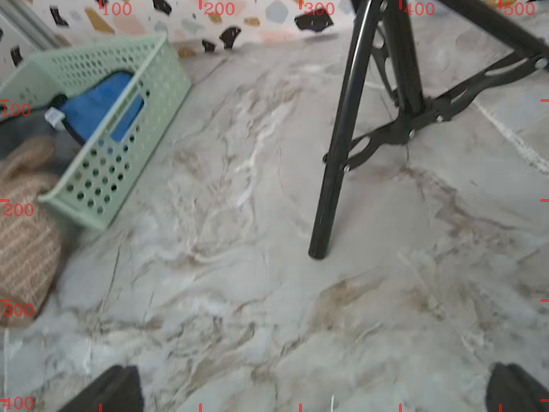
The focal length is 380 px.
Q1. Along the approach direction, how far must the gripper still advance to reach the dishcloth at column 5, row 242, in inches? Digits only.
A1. 10

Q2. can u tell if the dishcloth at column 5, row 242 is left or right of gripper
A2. left

